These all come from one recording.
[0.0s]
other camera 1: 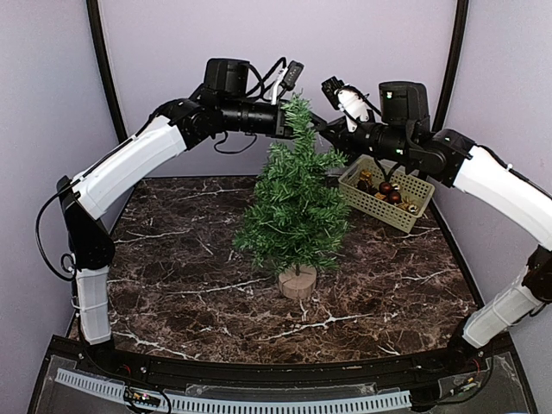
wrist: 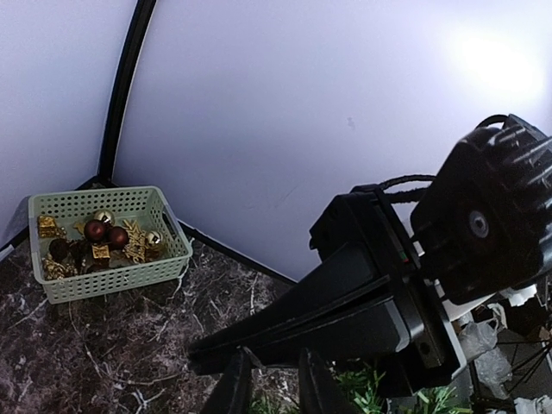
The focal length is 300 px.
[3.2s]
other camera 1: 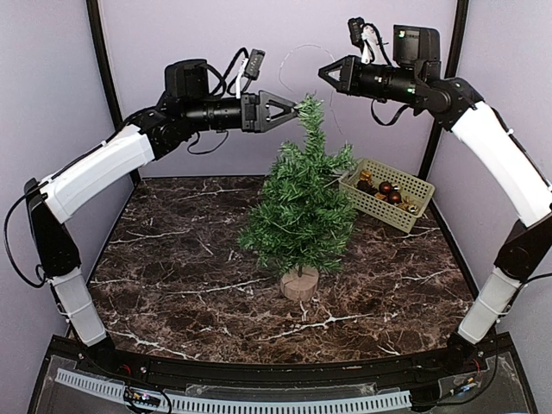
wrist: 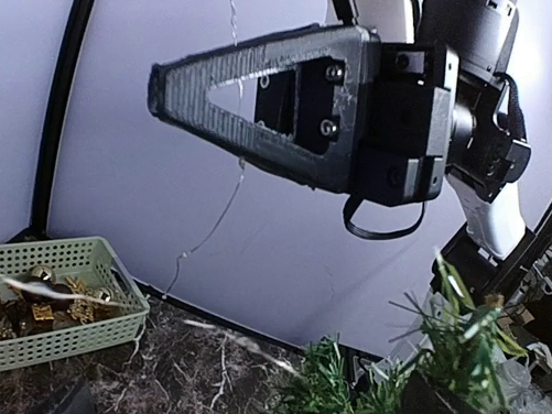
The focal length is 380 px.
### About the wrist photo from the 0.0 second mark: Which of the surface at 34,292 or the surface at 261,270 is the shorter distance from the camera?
The surface at 34,292

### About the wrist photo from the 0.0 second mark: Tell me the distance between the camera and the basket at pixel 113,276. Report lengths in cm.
44.6 cm

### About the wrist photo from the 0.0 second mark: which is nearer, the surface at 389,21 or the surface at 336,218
The surface at 336,218

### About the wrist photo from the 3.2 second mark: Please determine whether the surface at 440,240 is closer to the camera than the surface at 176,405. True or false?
False

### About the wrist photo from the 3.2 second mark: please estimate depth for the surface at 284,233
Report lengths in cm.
72.9 cm

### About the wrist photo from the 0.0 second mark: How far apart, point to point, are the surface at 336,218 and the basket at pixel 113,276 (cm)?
44.3 cm

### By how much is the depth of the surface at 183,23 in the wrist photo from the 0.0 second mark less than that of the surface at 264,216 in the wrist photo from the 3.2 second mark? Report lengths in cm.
20.0 cm

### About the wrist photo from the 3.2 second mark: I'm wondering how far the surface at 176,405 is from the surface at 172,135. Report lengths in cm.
47.1 cm

